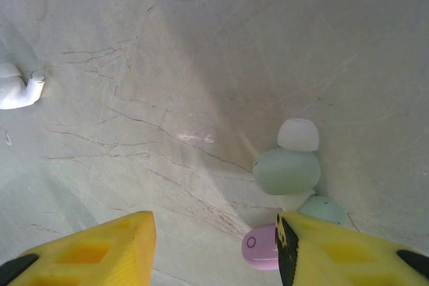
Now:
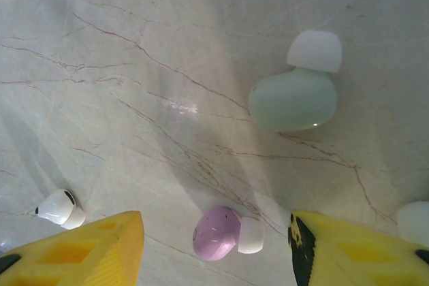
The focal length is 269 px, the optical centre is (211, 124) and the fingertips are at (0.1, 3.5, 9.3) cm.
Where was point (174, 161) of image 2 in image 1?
[199, 215]
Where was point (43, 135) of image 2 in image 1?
[85, 199]
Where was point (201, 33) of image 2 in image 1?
[210, 118]
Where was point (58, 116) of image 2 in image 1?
[97, 183]
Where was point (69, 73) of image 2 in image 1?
[106, 150]
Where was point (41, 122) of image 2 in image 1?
[83, 189]
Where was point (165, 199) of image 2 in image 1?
[195, 247]
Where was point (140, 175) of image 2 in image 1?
[171, 228]
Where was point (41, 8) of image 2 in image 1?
[82, 103]
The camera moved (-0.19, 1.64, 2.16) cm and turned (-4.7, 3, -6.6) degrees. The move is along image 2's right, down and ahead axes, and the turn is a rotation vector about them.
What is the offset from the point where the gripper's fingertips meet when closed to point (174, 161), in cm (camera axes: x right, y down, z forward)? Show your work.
In image 1: (199, 215)
Lens distortion: small
Corrected for the turn = (199, 215) rotated by (4.7, -3, 6.6) degrees = (176, 189)
Shift in y = 189 − 161 = 28 px
Pixels from centre = 189 − 124 = 65 px
Depth = (focal length × move down − pixels from centre × move ahead) ÷ shift = (269 × 1.64 − 65 × 2.16) ÷ 28 = (441.16 − 140.4) ÷ 28 = 300.76 ÷ 28 = 10.7 cm
Right of the camera = (x − centre x) × depth ÷ focal length = (174 − 211) × 10.7 ÷ 269 = -1.5 cm
Down from the camera = (y − centre y) × depth ÷ focal length = (161 − 124) × 10.7 ÷ 269 = 1.5 cm
From the fingertips = (right, down, depth) − fingertips = (-1.5, 1.5, 10.7) − (0.1, 3.5, 9.3) = (-1.6, -2.0, 1.4) cm
Would the fingertips close on that exact spot? no
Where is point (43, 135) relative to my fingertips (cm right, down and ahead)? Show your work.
In image 1: (85, 199)
Lens distortion: small
Corrected for the turn = (85, 199) rotated by (4.7, -3, 6.6) degrees = (63, 162)
Shift in y = 162 − 135 = 27 px
Pixels from centre = 162 − 124 = 38 px
Depth = (focal length × move down − pixels from centre × move ahead) ÷ shift = (269 × 1.64 − 38 × 2.16) ÷ 27 = (441.16 − 82.08) ÷ 27 = 359.08 ÷ 27 = 13.3 cm
Right of the camera = (x − centre x) × depth ÷ focal length = (43 − 211) × 13.3 ÷ 269 = -8.3 cm
Down from the camera = (y − centre y) × depth ÷ focal length = (135 − 124) × 13.3 ÷ 269 = 0.5 cm
From the fingertips = (right, down, depth) − fingertips = (-8.3, 0.5, 13.3) − (0.1, 3.5, 9.3) = (-8.4, -3.0, 4.0) cm
Would the fingertips close on that exact spot? no
